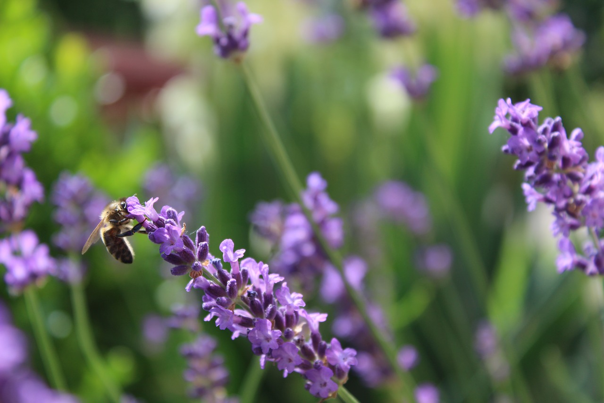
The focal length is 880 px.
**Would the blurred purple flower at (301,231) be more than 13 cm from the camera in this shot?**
yes

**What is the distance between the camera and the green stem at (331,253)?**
about 21.2 cm

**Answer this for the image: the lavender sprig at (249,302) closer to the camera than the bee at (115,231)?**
yes

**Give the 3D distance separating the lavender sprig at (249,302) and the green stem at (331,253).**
about 4.9 cm

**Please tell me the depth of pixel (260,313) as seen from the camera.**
about 16.6 cm

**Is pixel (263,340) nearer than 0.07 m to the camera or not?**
no

